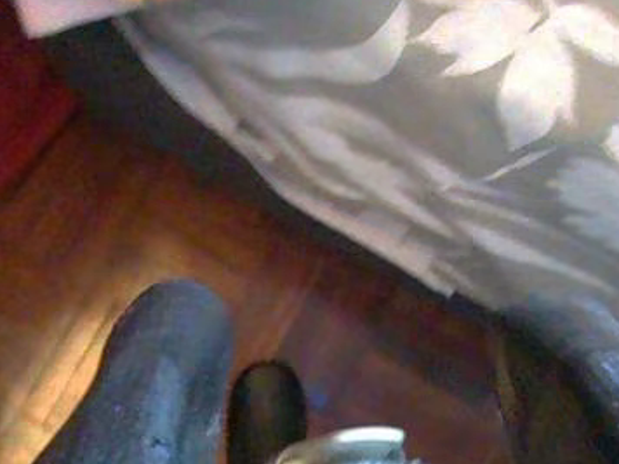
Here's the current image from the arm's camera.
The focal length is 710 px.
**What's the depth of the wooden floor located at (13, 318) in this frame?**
Close to 24.8 inches.

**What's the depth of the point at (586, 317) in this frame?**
Close to 3.4 inches.

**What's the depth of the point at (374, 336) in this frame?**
Close to 25.8 inches.

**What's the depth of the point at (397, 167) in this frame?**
Close to 13.6 inches.

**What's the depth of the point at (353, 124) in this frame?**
Close to 12.9 inches.

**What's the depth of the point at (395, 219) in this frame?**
Close to 15.6 inches.

